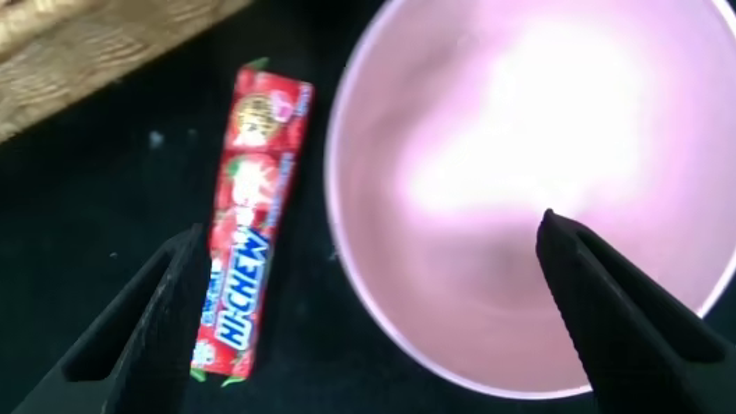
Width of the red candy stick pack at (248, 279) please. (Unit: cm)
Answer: 2.5 centimeters
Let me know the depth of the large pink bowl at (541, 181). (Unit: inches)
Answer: 7.8 inches
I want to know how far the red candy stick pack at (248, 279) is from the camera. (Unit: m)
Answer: 0.181 meters
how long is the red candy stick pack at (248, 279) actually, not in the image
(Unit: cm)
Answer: 12.4 centimeters
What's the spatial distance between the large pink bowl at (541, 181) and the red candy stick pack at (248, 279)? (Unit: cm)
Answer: 13.4 centimeters
